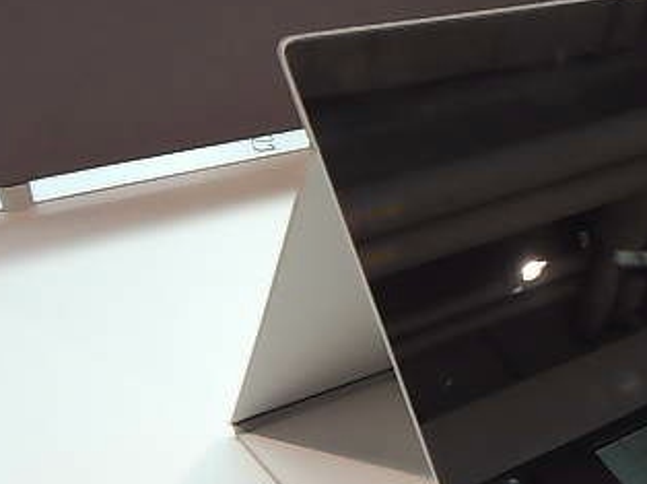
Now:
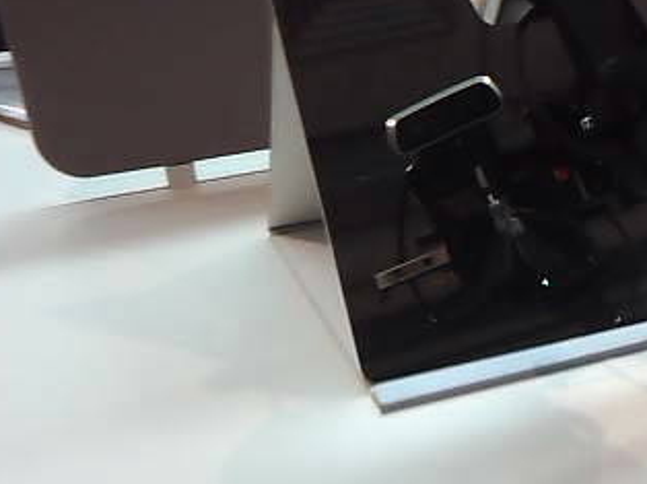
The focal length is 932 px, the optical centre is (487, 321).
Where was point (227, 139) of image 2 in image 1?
[63, 157]
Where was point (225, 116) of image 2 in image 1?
[59, 133]
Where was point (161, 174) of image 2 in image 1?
out of view
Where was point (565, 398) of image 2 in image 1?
hidden
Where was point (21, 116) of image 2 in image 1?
out of view
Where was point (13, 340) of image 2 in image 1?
out of view
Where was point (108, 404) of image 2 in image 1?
out of view
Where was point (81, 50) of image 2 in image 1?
out of view
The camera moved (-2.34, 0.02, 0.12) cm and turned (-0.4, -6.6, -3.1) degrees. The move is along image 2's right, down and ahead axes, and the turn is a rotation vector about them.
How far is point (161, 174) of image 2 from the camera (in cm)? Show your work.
In image 1: out of view, so can't triangulate
Estimated depth ~ 74.7 cm
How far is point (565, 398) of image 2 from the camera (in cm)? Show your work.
In image 1: hidden, so can't triangulate
Estimated depth ~ 44.0 cm
